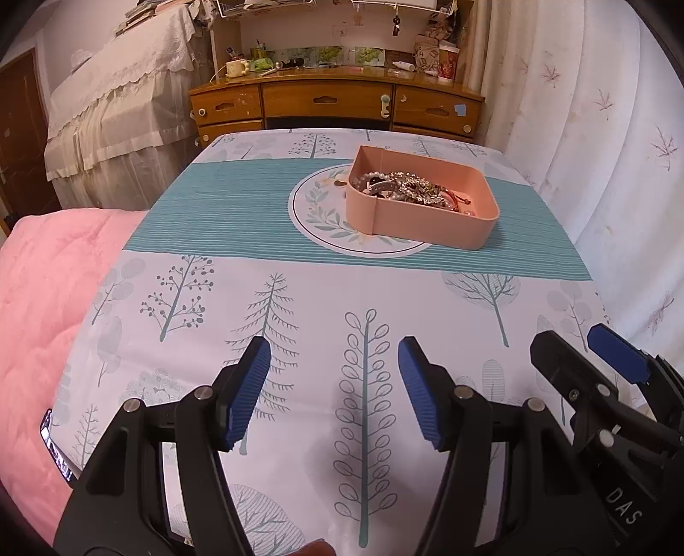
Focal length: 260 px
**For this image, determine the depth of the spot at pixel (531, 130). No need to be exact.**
The spot at pixel (531, 130) sits about 49 cm away.

